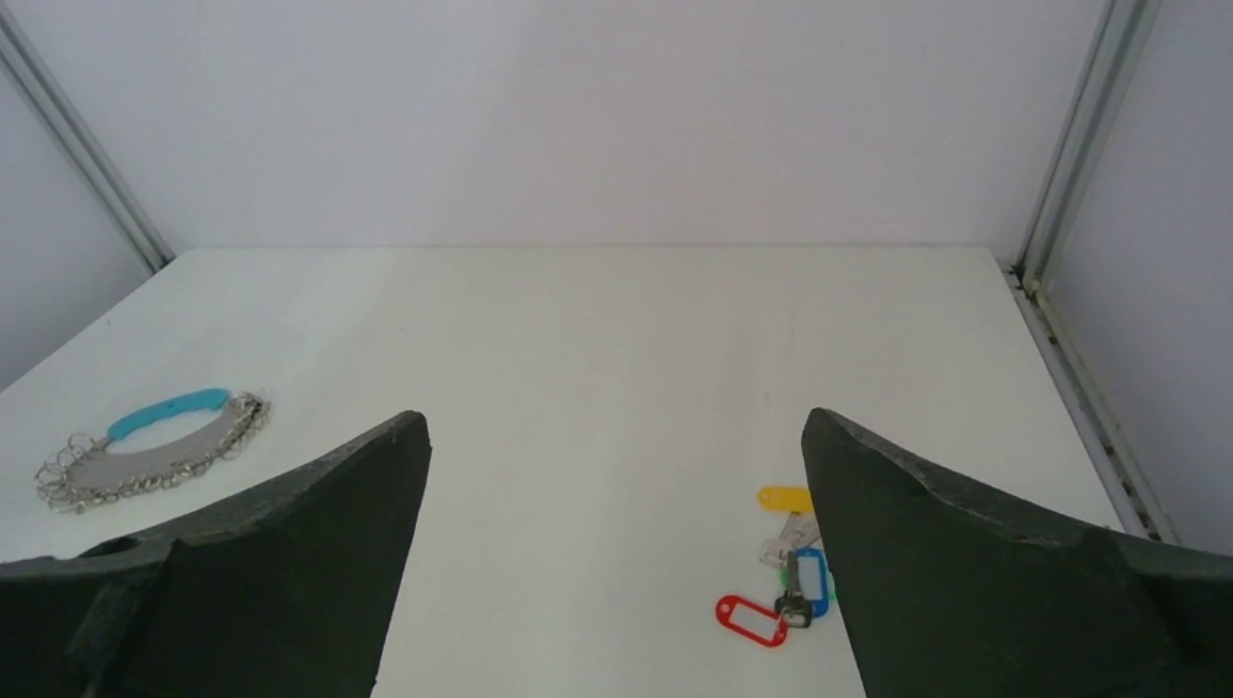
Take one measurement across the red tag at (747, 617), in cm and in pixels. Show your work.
True span ≈ 4.8 cm
Opposite edges: (717, 603), (786, 637)
Apparent span = √((786 - 717)² + (637 - 603)²) = 77 px
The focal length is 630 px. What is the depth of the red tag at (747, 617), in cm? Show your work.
Depth = focal length × true span / apparent span = 630 × 4.8 / 77 = 39.3 cm
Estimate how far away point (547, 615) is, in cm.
43.0
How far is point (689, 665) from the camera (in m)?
0.395
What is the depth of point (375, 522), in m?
0.115
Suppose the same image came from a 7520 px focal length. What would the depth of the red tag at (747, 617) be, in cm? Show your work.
Depth = focal length × true span / apparent span = 7520 × 4.8 / 77 = 468.8 cm
